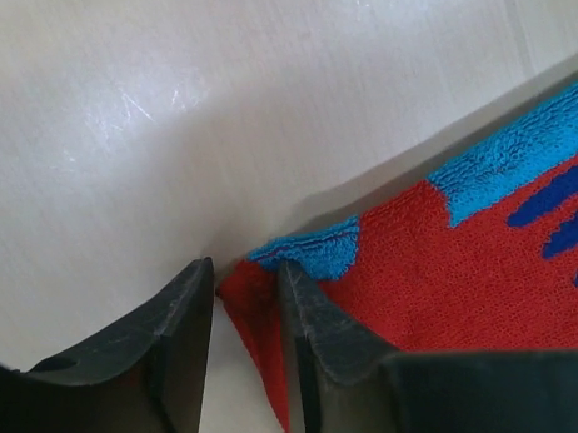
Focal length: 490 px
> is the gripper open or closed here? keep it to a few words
partly open, around the fabric
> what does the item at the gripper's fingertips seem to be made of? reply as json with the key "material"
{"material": "fabric"}
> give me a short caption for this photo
gripper at the corner of a red and blue cloth
> What's the spatial distance between point <160, 343> and the towel located at <461, 269> (millimeters)? Use a full sentence.
distance from point <160, 343> to the towel located at <461, 269> is roughly 106 millimeters
> Compute the depth of the towel located at <461, 269> in camera coordinates. [millimeters] Use a full sentence.
In camera coordinates, the towel located at <461, 269> has a depth of 156 millimeters.
